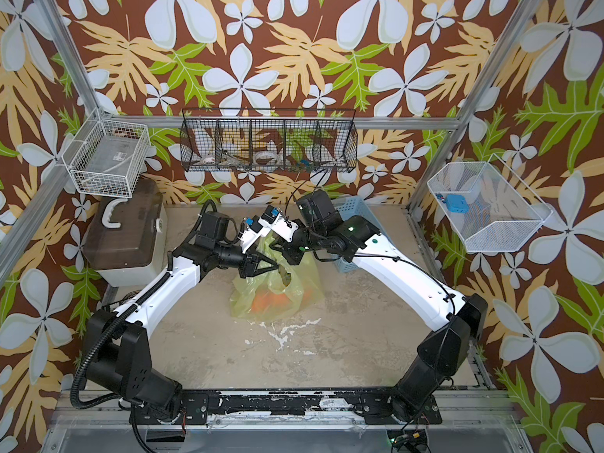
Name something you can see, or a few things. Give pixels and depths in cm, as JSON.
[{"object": "black wire basket", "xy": [252, 141], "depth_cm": 98.8}]
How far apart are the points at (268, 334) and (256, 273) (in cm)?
27.0
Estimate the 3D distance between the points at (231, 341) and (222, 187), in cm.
61.8
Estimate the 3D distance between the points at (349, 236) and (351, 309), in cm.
49.5
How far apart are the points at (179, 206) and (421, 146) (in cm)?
100.2
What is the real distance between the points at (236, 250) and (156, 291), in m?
0.241
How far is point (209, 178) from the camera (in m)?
1.153
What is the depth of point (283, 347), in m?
0.862
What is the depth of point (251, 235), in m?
0.702
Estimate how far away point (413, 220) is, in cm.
124.7
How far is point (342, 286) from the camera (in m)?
0.987
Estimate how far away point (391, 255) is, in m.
0.508
